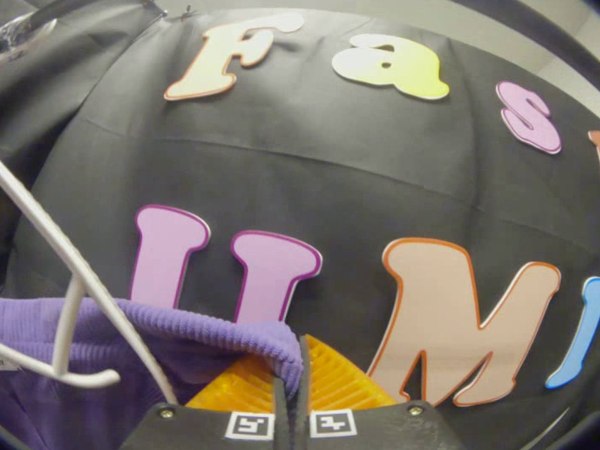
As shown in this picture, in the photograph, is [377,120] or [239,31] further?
[239,31]

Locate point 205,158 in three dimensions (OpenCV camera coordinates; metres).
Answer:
(-0.153, -0.122, 0.408)

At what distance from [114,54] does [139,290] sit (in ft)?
2.367

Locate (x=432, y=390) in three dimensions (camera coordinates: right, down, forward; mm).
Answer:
(193, 269, 285)

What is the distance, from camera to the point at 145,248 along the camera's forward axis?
1.221 feet

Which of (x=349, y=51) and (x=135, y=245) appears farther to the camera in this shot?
(x=349, y=51)

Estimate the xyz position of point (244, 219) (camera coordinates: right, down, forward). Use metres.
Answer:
(-0.078, -0.009, 0.374)

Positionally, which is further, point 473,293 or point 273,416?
point 473,293

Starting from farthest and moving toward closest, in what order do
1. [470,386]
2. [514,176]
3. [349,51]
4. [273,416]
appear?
1. [349,51]
2. [514,176]
3. [470,386]
4. [273,416]

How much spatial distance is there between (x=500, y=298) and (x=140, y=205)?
1.928 feet

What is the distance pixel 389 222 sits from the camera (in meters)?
0.355

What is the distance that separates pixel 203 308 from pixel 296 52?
0.586 metres

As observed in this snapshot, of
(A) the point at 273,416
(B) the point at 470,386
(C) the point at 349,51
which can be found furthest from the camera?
(C) the point at 349,51

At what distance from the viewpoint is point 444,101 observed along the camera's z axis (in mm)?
418

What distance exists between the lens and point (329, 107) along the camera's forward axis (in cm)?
42.5

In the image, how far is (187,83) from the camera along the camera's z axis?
471 millimetres

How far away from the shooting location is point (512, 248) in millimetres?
327

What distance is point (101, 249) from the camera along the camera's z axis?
0.362m

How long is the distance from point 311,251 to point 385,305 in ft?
0.421

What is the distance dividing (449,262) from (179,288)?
37.3 cm

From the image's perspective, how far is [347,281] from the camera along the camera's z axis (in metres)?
0.340

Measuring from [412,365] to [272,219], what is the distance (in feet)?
0.992

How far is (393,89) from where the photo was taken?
432 millimetres
